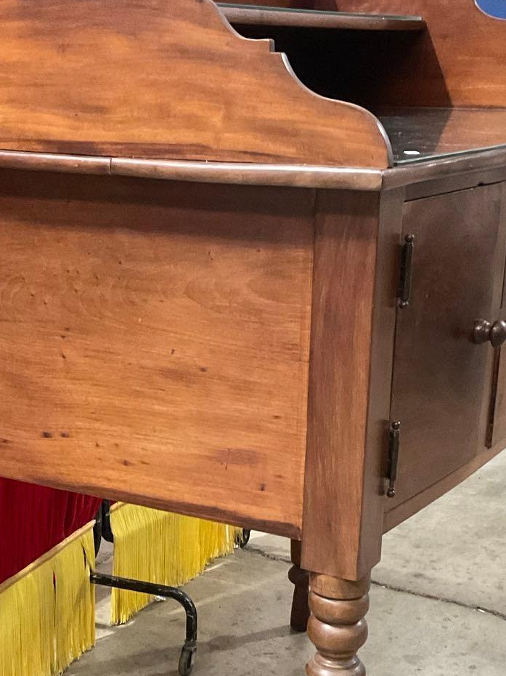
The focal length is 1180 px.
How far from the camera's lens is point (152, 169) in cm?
109

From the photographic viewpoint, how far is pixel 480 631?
244 cm

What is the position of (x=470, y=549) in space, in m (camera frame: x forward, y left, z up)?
(2.87, -0.53, -0.52)

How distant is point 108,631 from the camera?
2357mm

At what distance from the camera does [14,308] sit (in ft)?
4.15

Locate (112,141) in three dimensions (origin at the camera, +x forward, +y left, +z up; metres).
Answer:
(1.13, 0.13, 0.18)

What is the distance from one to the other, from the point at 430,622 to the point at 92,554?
2.43ft

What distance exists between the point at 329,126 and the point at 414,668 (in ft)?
5.00

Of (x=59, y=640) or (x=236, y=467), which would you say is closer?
(x=236, y=467)

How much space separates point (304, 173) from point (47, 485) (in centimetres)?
47

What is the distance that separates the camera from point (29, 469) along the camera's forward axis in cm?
130

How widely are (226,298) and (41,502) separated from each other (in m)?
1.05

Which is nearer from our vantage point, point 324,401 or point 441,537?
point 324,401

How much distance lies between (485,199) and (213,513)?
17.2 inches

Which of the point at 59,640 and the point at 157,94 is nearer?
the point at 157,94

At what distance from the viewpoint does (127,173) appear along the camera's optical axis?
111 centimetres

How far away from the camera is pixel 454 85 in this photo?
6.51 feet

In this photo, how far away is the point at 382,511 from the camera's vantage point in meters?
1.13

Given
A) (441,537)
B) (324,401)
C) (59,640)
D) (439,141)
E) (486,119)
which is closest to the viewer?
(324,401)

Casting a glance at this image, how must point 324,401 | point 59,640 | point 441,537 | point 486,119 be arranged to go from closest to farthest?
point 324,401 → point 486,119 → point 59,640 → point 441,537

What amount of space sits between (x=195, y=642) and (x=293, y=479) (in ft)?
4.13

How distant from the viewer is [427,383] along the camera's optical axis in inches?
46.9

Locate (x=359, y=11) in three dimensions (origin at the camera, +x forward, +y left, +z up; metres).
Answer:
(2.04, -0.18, 0.54)
